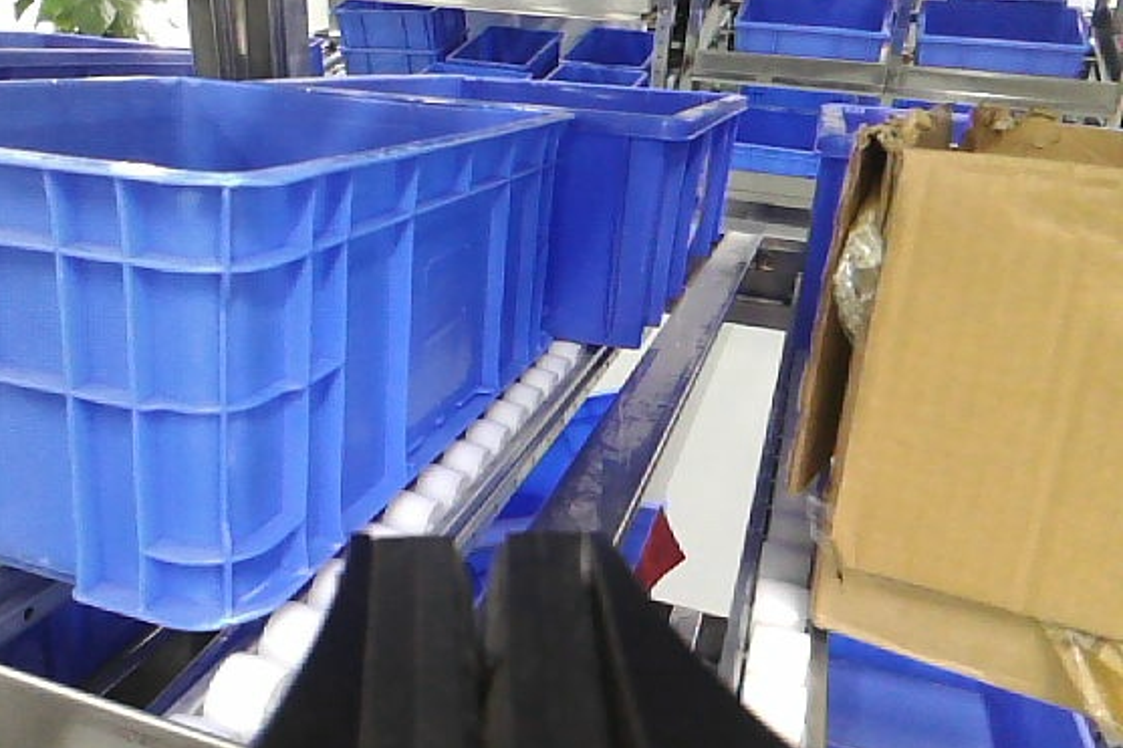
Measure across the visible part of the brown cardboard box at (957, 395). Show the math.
Physical size ~ 19.2 cm
Endpoints: (957, 152), (957, 664)
Size in the image = 664 - 152 = 512 px
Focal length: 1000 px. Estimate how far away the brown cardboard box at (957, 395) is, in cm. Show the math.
Depth = focal length * physical size / size in the image = 1000 * 19.2 / 512 = 37.5 cm
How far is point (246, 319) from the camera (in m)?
0.34
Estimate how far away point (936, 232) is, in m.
0.34
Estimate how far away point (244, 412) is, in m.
0.35
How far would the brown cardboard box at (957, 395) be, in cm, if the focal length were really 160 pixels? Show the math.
Depth = focal length * physical size / size in the image = 160 * 19.2 / 512 = 6.0 cm
